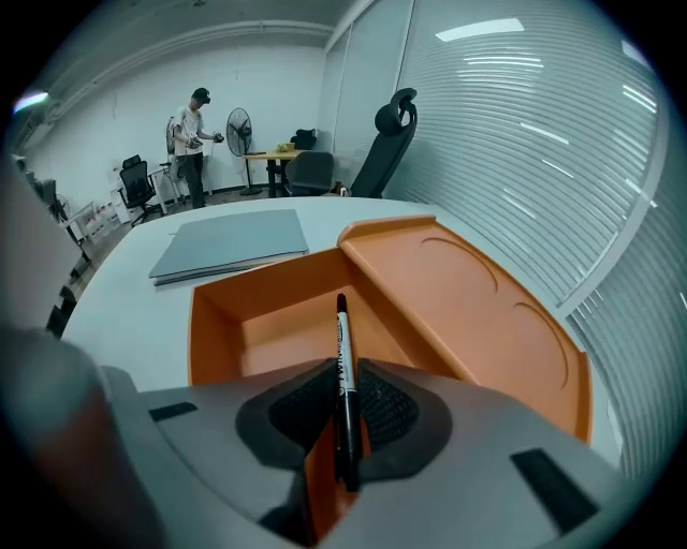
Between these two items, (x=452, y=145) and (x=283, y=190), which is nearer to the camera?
(x=452, y=145)

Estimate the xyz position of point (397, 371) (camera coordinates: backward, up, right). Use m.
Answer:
(-0.079, -0.051, 0.028)

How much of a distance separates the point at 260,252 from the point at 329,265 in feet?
0.351

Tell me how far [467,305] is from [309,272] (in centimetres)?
12.5

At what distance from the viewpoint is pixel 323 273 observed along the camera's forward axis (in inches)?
5.70

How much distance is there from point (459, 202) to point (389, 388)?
68.2cm

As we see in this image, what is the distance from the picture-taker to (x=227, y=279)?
0.099m

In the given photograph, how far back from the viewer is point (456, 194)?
1.654ft

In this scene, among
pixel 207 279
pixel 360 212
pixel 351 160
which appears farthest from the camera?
pixel 351 160

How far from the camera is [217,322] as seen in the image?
4.12 inches

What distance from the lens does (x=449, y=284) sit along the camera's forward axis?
0.365 ft

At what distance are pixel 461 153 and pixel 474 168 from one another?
87mm

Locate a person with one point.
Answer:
(194, 145)

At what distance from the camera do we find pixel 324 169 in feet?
4.352

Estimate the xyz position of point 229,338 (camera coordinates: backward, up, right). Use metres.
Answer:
(-0.114, -0.050, -0.098)

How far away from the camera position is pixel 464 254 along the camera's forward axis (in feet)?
0.486

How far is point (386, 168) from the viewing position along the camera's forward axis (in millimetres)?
465

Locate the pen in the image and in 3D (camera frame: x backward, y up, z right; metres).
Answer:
[340,338], at (-0.129, -0.049, -0.004)

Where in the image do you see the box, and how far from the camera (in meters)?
[220, 322], 0.110 meters

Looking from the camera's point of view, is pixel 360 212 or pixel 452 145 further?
pixel 452 145
